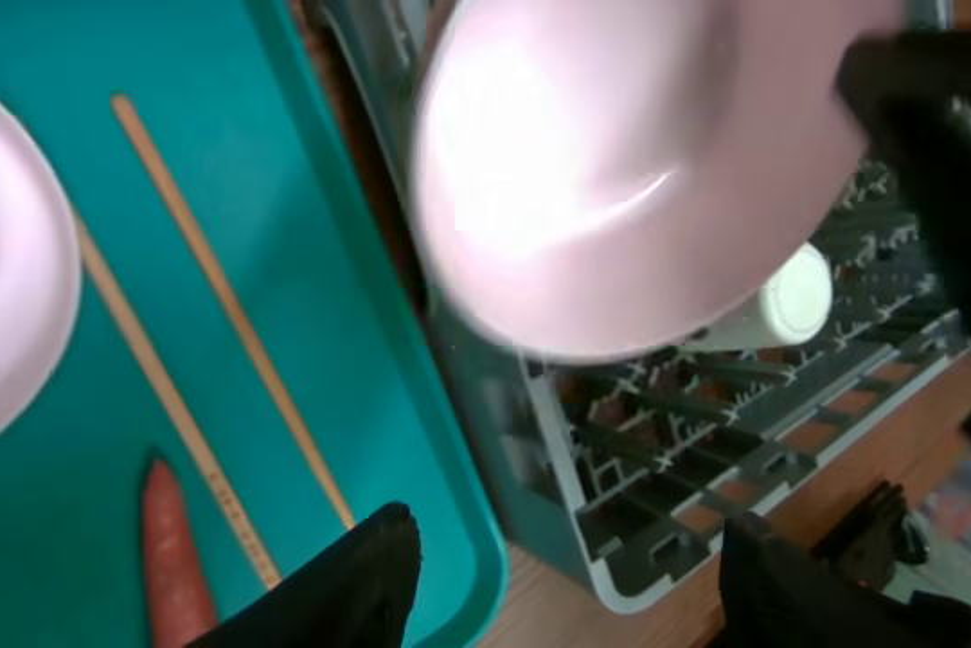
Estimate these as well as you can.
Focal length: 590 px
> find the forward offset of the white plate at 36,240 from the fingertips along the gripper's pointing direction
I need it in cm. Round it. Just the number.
15
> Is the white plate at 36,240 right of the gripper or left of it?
left
